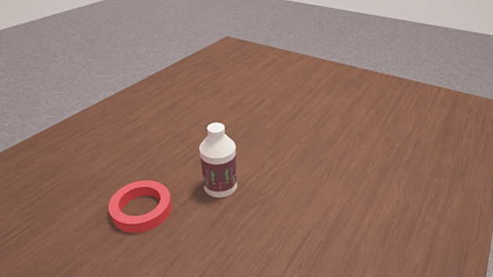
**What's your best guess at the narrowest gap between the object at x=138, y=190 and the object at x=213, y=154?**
around 7.0 cm

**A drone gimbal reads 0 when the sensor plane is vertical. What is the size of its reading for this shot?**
around 36°

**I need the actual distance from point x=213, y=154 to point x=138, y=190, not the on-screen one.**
around 17.5 cm

